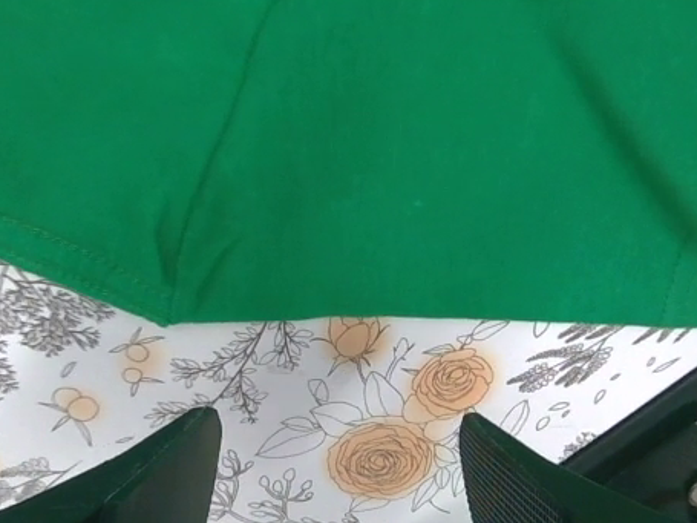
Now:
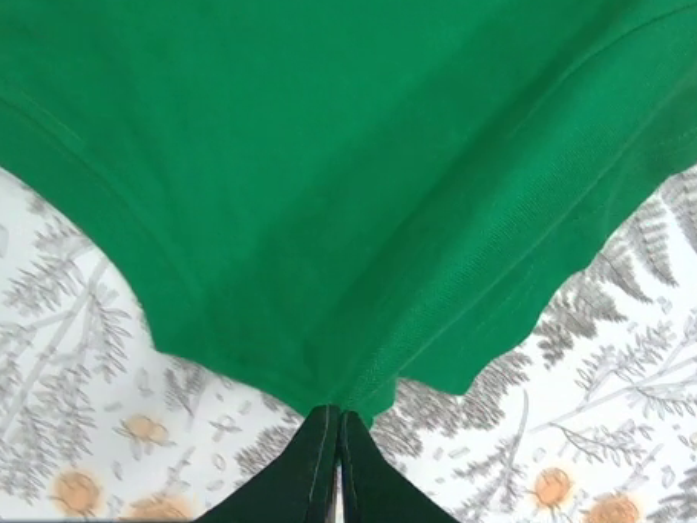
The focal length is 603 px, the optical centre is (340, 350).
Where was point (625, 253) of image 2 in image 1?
out of view
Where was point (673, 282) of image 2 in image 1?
out of view
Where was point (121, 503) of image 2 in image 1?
out of view
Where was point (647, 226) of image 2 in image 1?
out of view
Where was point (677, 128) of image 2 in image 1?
out of view
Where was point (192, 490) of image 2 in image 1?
out of view
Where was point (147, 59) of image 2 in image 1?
out of view
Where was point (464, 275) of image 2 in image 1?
out of view
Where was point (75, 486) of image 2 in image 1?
out of view
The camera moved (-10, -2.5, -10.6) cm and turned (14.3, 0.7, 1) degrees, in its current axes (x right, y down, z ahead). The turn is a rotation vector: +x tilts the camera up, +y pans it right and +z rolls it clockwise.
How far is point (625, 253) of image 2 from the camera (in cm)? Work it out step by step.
In image 1: out of view, so can't triangulate
Depth ≈ 25.2 cm
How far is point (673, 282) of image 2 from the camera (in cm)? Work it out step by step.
In image 1: out of view, so can't triangulate
Depth ≈ 25.9 cm
